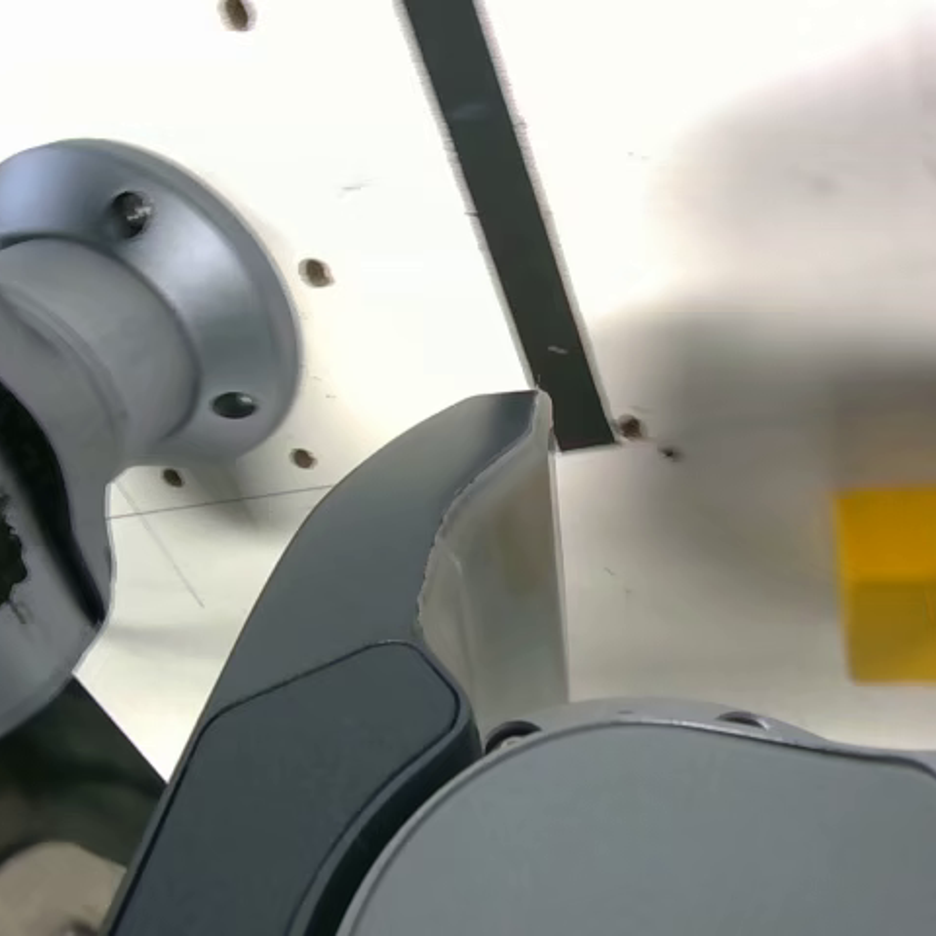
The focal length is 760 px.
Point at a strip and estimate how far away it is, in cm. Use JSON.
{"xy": [504, 217], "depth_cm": 20.3}
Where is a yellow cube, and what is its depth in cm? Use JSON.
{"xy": [923, 578], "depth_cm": 19.2}
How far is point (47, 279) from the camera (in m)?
0.193
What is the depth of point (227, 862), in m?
0.060
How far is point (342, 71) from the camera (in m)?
0.190
